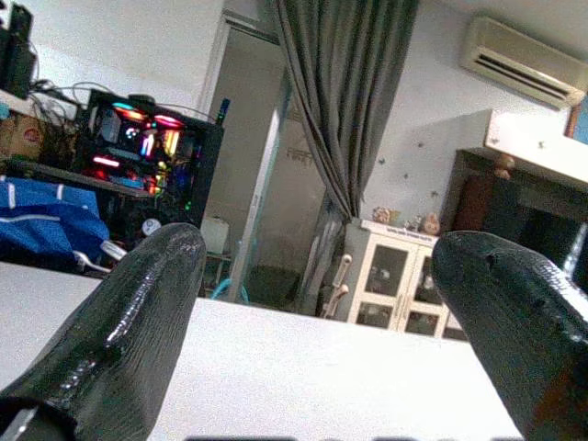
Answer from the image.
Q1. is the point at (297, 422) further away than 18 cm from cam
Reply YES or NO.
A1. YES.

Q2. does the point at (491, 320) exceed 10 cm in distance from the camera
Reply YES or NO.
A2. NO.

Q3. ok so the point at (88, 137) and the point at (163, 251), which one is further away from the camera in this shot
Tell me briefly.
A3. It's the point at (88, 137).

